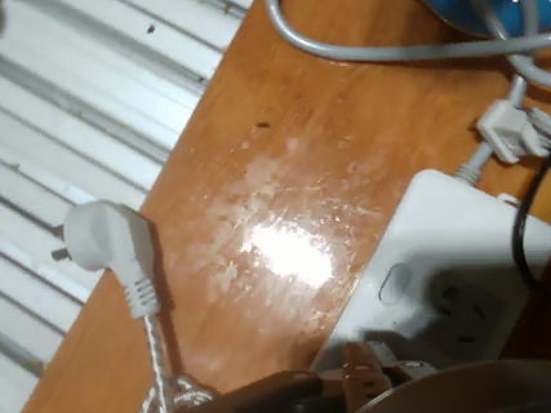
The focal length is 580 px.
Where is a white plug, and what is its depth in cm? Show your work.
Pixel: (107, 238)
Edge pixels: (67, 214), (153, 278)
Apparent span = √((153 - 67)² + (278 - 214)²) = 107 px
Actual span ≈ 5.4 cm
Distance = focal length × actual span / apparent span = 580 × 5.4 / 107 = 29.3 cm
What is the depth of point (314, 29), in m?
0.32
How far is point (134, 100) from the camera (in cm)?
33.1
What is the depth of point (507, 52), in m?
0.28
